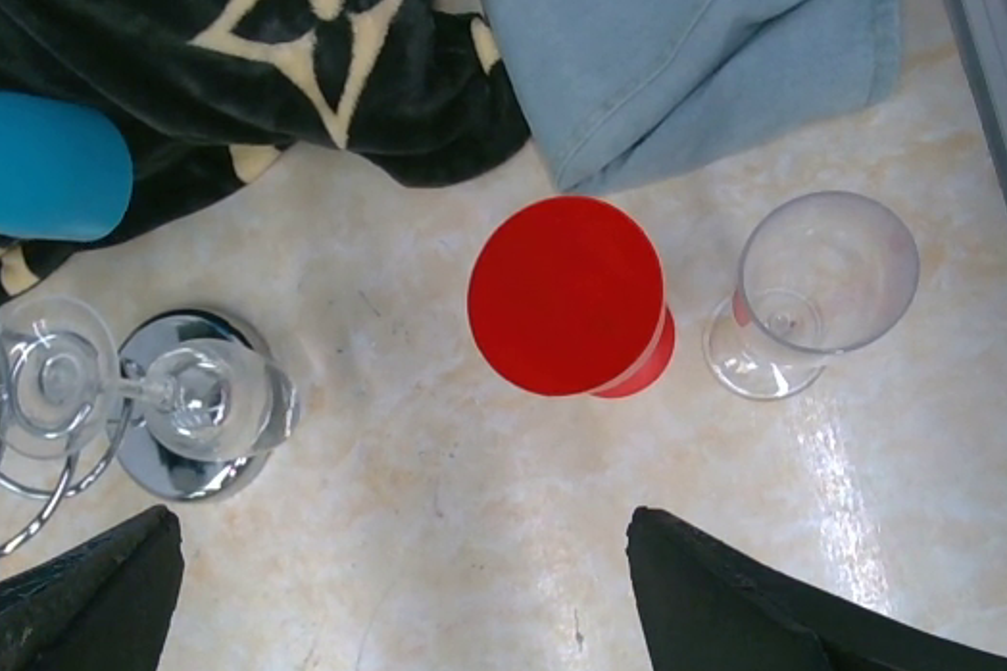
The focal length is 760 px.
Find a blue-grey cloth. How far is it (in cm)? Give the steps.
Position in the image: (656, 64)
Edges: (508, 71), (898, 71)
Apparent size = 898 - 508 = 390 px
Real size: about 20.9 cm
Depth = focal length * real size / apparent size = 760 * 20.9 / 390 = 40.7 cm
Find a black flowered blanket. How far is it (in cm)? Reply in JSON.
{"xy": [221, 56], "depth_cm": 42.3}
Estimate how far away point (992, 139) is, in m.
0.405
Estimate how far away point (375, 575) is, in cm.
52.1
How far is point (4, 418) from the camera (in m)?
0.318
